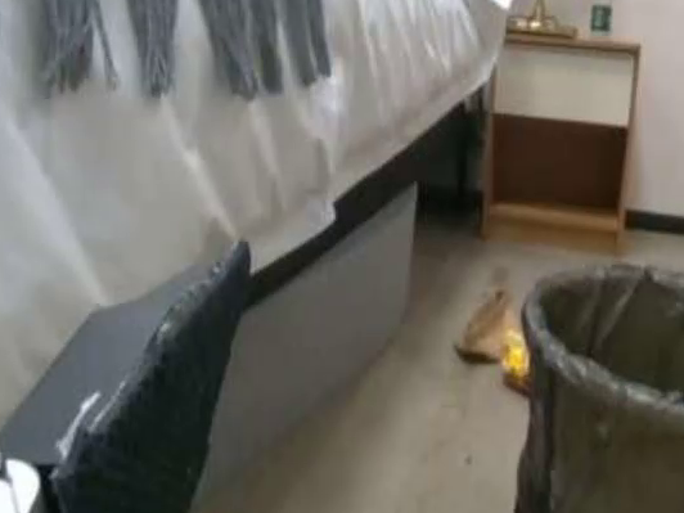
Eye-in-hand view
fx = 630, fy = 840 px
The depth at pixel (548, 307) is 51.6 centimetres.
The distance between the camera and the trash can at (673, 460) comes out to 35.3 centimetres.
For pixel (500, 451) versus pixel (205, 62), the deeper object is pixel (500, 451).
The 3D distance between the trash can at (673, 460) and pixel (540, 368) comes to 10.0 centimetres.
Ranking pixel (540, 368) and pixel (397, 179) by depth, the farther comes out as pixel (397, 179).
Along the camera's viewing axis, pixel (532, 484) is 45.0 centimetres out.
